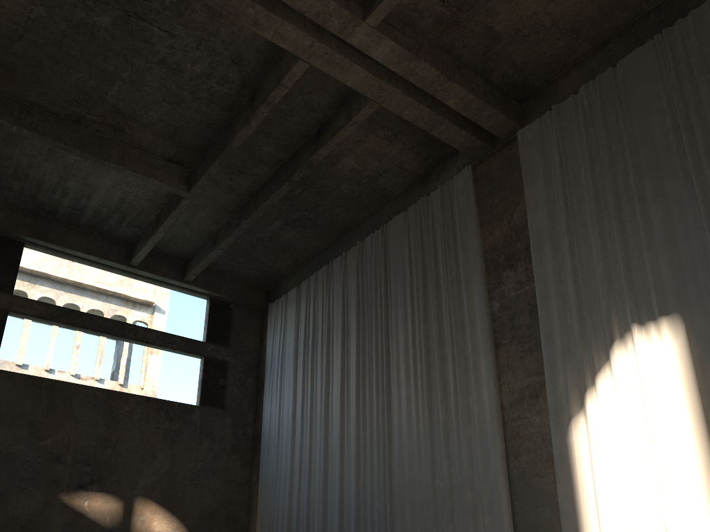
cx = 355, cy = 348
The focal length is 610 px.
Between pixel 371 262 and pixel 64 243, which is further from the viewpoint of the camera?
pixel 64 243

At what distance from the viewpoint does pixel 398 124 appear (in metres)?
11.5

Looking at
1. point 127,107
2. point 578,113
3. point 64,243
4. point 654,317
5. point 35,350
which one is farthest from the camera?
point 35,350

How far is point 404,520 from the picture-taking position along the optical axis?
35.5 feet

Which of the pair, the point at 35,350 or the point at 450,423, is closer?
the point at 450,423

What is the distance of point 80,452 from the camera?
44.9ft

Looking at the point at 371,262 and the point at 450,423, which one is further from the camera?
the point at 371,262

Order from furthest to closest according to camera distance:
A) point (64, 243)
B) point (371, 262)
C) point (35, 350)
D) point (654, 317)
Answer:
point (35, 350), point (64, 243), point (371, 262), point (654, 317)

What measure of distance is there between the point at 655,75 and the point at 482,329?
14.7ft

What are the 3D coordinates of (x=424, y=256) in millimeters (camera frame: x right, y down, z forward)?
(1383, -1822, 12098)

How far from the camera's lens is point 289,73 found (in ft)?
31.8

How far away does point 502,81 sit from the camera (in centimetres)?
1054

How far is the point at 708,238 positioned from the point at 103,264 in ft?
42.3

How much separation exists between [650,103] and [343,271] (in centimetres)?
743

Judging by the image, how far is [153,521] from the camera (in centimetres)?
1420

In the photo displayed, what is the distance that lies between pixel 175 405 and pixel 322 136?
776 cm

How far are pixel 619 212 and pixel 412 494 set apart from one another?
5.69 meters

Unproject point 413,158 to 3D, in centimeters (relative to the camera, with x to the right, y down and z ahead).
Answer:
(119, -387, 1241)

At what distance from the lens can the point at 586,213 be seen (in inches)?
362

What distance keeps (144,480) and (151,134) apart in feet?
25.5

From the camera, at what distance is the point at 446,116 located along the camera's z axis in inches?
421

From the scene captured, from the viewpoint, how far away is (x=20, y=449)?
510 inches

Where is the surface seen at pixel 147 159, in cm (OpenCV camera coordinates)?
(-417, -379, 1224)
